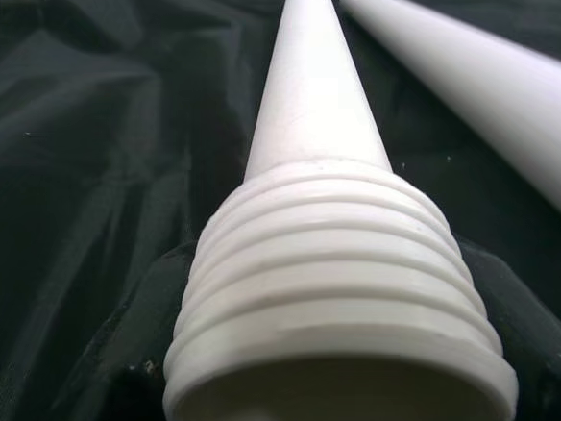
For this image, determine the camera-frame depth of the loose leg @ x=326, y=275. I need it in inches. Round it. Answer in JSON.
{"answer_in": 2}

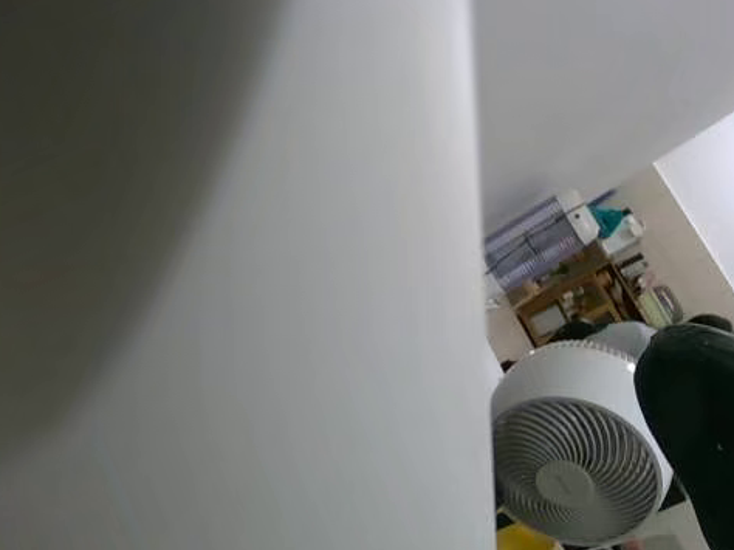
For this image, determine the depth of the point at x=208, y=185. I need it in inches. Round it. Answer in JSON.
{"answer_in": 4}

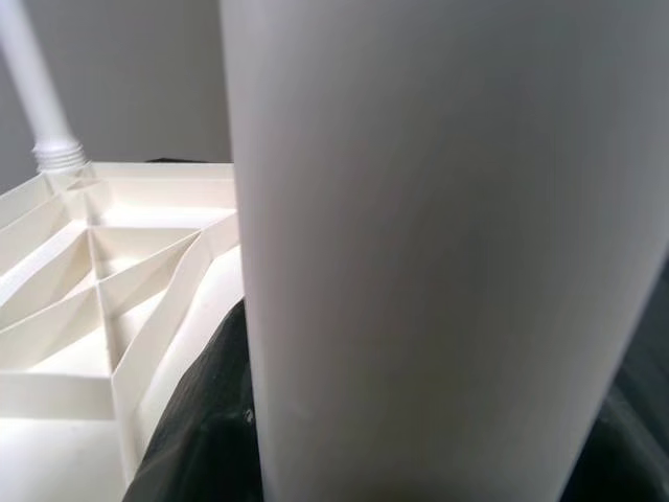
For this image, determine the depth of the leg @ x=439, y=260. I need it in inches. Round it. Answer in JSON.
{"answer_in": 2}

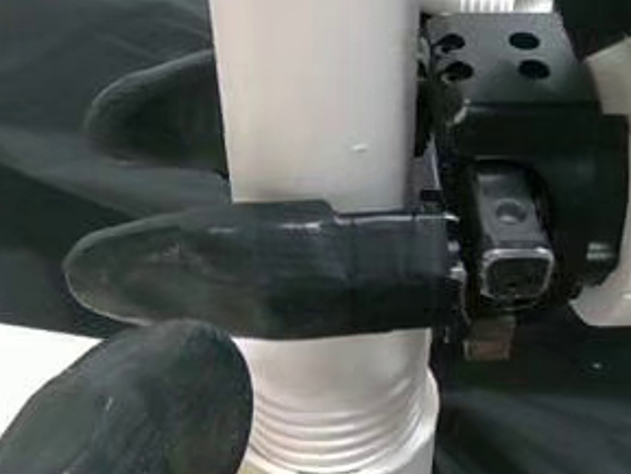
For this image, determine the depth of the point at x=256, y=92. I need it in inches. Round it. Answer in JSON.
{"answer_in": 6}

